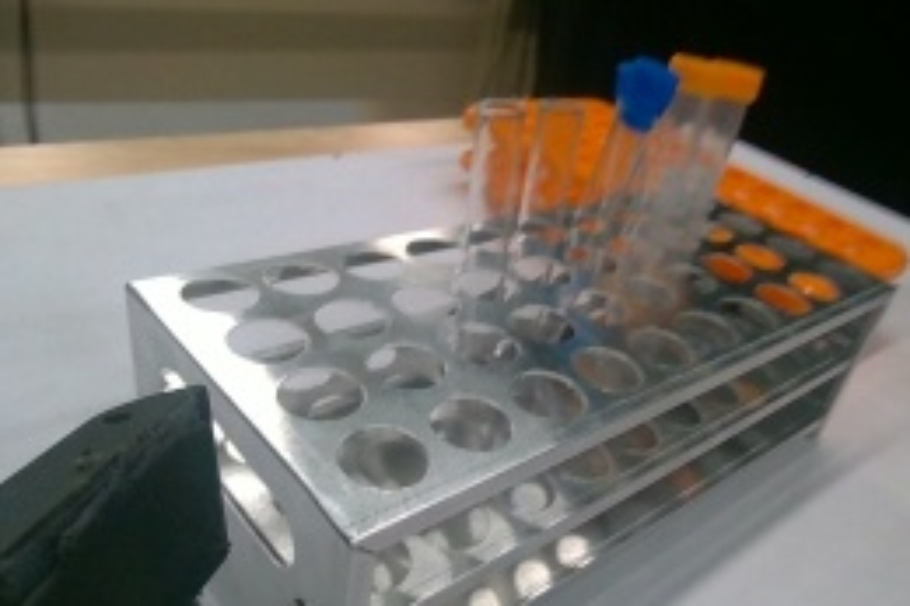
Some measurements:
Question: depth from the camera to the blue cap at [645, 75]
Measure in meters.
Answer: 0.24 m.

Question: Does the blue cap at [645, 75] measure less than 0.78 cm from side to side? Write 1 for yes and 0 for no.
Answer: 0

